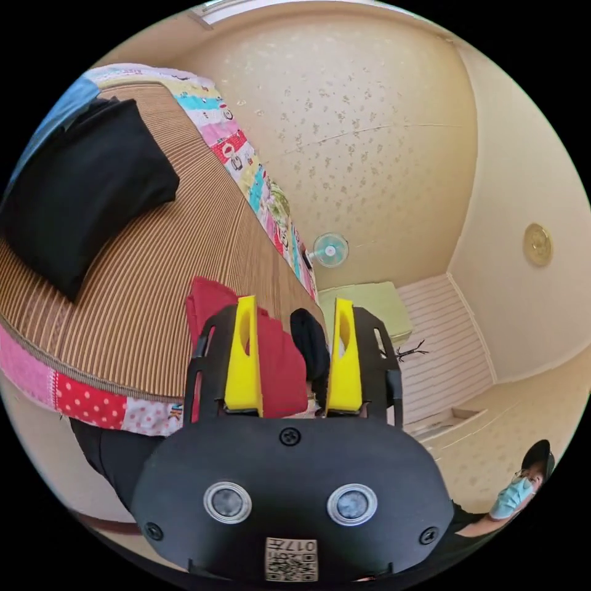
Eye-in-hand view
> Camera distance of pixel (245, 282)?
Close to 58.3 centimetres.
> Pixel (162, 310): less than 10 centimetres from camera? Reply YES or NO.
NO.
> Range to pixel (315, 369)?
Close to 81.5 centimetres.
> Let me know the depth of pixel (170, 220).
I'd estimate 30.7 centimetres.
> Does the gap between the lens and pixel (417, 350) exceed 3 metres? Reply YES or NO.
NO.
